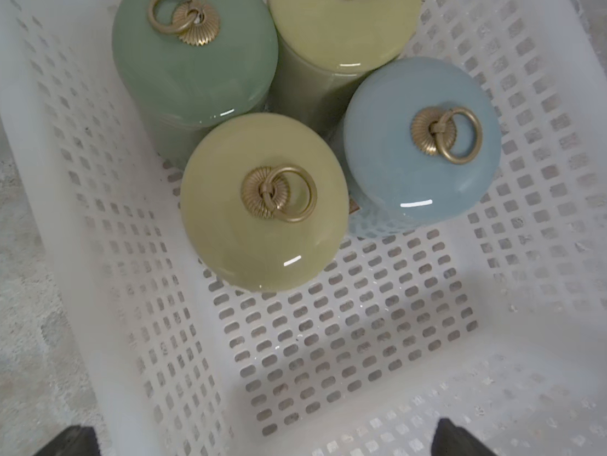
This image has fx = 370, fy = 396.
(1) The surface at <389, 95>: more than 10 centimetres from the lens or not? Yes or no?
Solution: Yes.
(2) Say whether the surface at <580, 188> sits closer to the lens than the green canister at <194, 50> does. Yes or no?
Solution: No.
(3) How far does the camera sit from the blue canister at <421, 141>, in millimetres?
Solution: Roughly 178 millimetres.
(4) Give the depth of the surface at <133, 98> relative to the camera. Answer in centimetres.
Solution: Roughly 16.2 centimetres.
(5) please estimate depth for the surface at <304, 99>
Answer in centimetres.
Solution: Roughly 20.7 centimetres.
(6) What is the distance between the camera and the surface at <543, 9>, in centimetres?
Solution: Roughly 19.5 centimetres.
